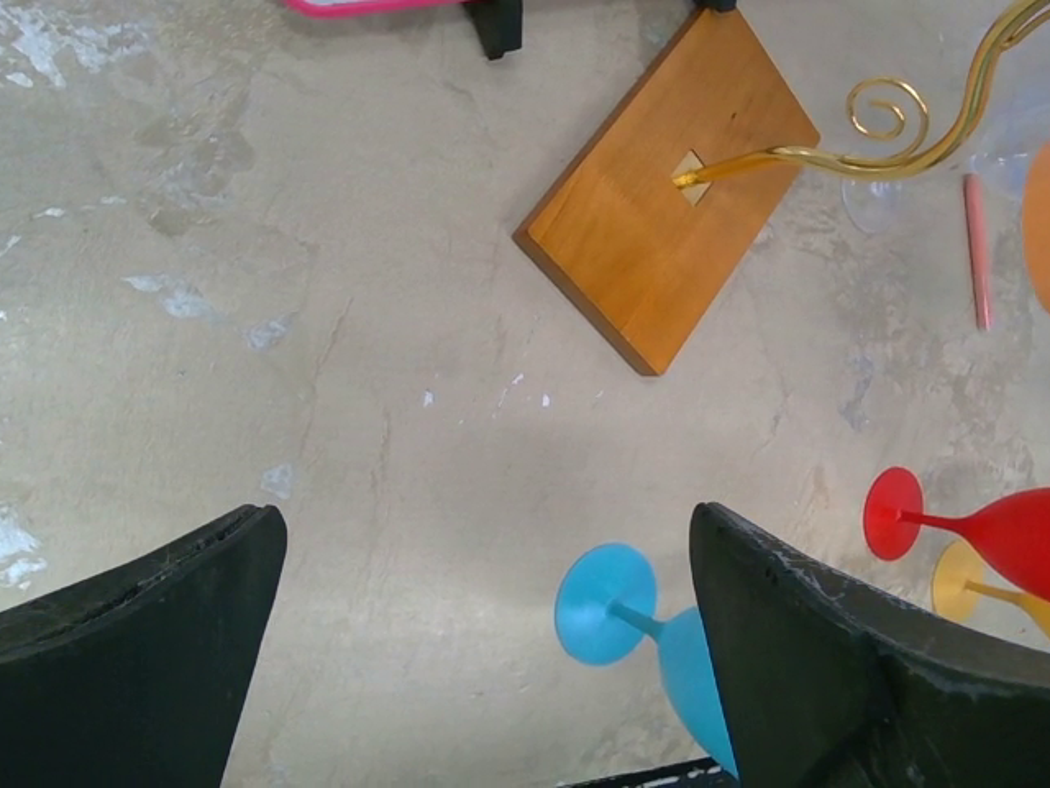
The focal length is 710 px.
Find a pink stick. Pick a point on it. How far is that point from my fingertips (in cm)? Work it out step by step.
Where the fingertips would meet: at (483, 520), depth ≈ 14.8 cm
Pink stick: at (972, 179), depth ≈ 58.6 cm
Forward = object depth − fingertip depth = 58.6 − 14.8 = 43.8 cm
Right of the fingertips ≈ 38.7 cm
Down from the fingertips ≈ -21.1 cm
Straight-line distance = √(forward² + right² + down²) = √(43.8² + 38.7² + (-21.1)²) = 62.1 cm
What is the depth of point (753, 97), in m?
0.44
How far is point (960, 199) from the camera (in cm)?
58.6
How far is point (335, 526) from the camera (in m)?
0.35
